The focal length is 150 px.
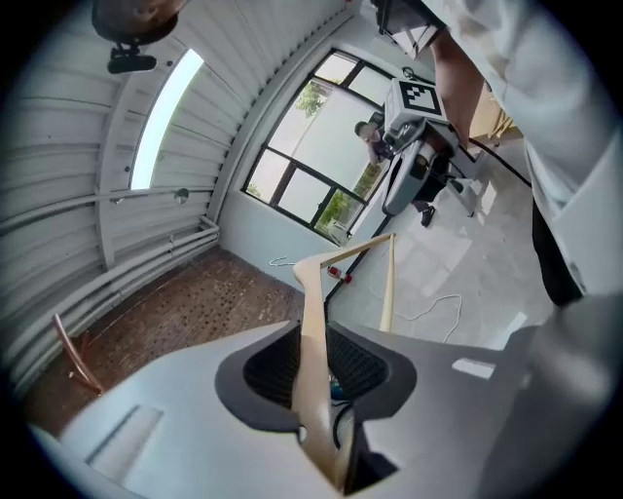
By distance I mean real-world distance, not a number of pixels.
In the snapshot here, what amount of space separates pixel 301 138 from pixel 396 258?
2476mm

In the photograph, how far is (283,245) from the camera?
262.9 centimetres

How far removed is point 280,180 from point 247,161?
2.213 feet

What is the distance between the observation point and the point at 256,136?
201.0 centimetres

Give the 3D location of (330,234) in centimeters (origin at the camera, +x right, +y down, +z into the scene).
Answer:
(34.7, -23.3, 249.8)

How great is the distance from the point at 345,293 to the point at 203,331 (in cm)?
213.1

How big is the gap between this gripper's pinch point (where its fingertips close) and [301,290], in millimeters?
2914

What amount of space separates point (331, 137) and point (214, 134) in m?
1.864

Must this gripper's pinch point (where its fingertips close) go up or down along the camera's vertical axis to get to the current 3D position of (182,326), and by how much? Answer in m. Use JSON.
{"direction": "down", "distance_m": 0.790}

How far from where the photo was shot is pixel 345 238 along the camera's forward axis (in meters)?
2.465

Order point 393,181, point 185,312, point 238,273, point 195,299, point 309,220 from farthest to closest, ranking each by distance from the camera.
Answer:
point 309,220
point 238,273
point 195,299
point 185,312
point 393,181

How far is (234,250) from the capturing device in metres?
2.719

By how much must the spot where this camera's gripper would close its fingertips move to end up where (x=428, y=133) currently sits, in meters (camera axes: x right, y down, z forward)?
(0.140, -0.197, 0.015)

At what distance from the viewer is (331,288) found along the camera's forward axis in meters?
2.816

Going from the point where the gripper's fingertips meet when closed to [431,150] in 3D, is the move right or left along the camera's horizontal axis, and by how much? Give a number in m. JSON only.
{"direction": "right", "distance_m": 0.146}

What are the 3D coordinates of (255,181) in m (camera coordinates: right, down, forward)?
(-1.027, -1.244, 2.532)

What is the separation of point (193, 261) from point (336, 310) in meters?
2.492

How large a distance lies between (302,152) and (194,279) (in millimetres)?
2670

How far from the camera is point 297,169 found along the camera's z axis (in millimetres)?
2414

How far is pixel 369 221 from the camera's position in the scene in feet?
7.774

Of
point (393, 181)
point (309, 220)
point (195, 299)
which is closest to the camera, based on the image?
point (393, 181)

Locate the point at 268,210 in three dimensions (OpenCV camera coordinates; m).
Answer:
(-0.726, -0.655, 2.441)

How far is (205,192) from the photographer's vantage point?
2.087 metres

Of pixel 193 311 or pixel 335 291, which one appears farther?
pixel 335 291

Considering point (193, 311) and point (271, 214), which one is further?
point (271, 214)

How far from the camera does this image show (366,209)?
245.1 centimetres

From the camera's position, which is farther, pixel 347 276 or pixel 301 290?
pixel 301 290
